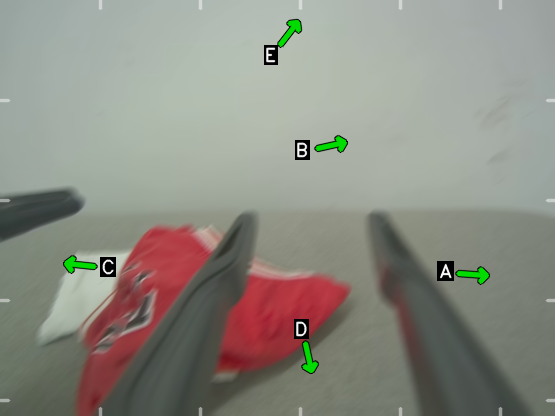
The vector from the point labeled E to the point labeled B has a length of 9.4 inches.
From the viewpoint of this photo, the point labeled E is 19.7 inches away.
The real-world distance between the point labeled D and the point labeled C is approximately 13.6 inches.
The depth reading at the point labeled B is 22.7 inches.
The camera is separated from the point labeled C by 15.1 inches.
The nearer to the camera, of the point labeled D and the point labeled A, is the point labeled D.
